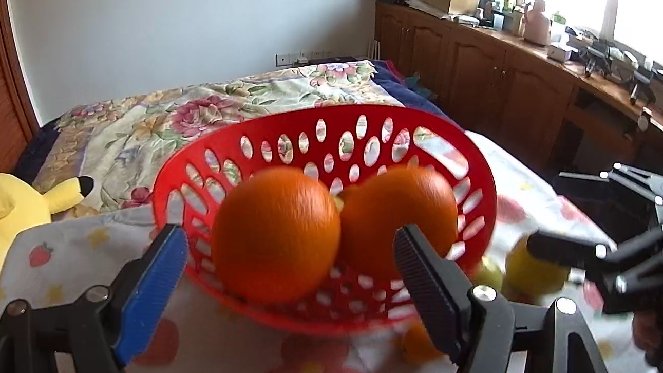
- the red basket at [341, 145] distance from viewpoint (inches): 12.9
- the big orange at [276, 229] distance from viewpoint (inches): 6.2
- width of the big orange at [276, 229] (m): 0.073
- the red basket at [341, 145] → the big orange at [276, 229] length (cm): 18.6
